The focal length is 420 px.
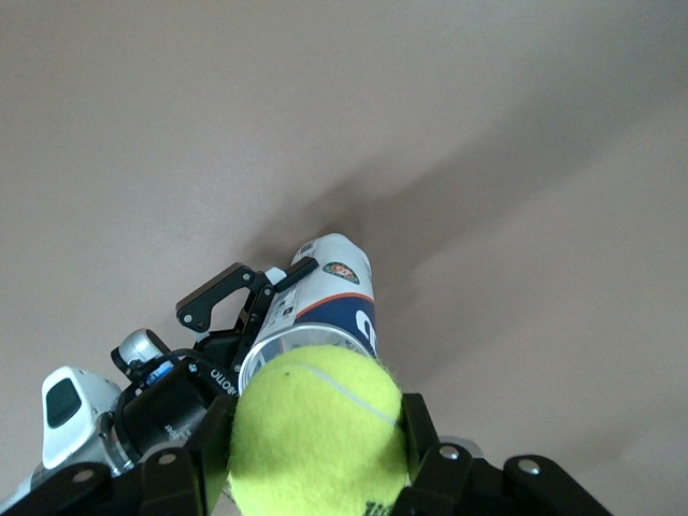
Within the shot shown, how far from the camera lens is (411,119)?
358 mm

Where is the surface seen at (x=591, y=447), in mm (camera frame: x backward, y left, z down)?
(-464, -276, 212)

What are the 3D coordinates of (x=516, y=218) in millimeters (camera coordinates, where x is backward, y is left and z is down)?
(-379, -155, -37)

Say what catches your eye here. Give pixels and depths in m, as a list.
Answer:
- tennis ball (315,432): 0.131 m
- can (321,313): 0.228 m

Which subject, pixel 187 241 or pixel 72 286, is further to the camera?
pixel 72 286

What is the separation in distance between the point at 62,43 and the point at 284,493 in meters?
0.433

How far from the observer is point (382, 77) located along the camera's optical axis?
34.9 cm

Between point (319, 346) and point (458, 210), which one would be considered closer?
point (319, 346)

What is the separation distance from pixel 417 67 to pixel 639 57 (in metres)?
0.167

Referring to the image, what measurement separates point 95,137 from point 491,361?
0.462m

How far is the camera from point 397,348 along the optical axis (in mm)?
449

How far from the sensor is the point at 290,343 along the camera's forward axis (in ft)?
0.674

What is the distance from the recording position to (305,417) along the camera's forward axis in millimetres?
134

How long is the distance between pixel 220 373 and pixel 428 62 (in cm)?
28.6

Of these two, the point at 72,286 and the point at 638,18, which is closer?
the point at 638,18

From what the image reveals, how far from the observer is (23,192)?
44.1cm

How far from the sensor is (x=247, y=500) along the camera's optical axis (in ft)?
0.434

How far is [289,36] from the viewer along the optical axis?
34.7 cm
